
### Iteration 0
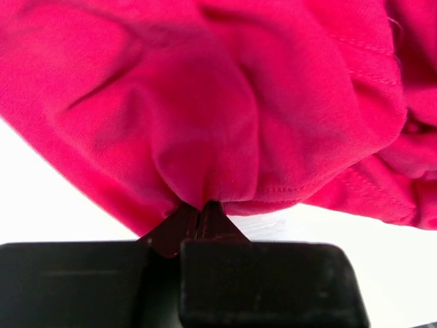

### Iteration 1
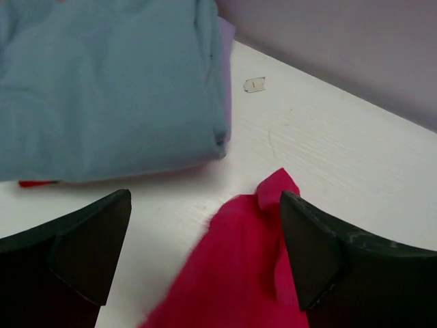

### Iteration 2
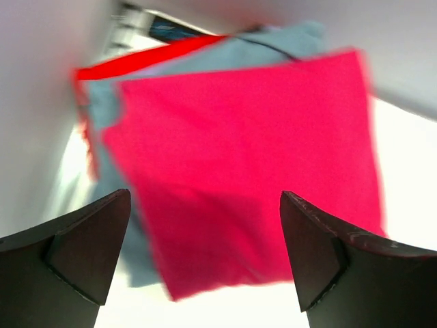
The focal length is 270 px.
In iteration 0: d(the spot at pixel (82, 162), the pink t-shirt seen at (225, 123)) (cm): 7
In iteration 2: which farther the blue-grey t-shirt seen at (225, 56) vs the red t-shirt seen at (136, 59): red t-shirt
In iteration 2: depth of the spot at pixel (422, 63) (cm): 29
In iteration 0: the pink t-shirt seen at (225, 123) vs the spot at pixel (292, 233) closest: pink t-shirt seen at (225, 123)
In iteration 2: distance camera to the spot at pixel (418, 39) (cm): 26
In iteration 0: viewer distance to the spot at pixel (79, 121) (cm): 11
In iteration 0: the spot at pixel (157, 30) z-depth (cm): 9
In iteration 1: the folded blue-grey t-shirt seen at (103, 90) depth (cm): 22
